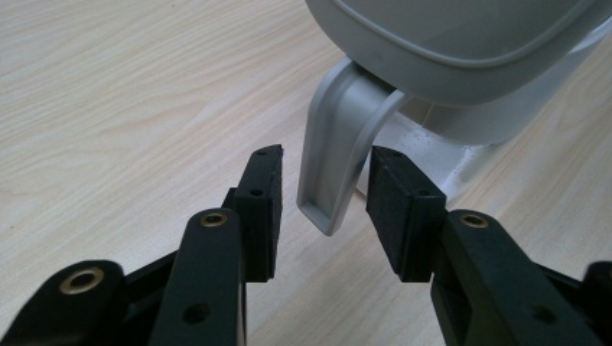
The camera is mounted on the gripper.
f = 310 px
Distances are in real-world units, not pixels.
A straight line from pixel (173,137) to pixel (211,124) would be 24 mm long.
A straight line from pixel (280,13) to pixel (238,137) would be 145 mm long.
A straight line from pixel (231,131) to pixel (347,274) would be 109 mm long.
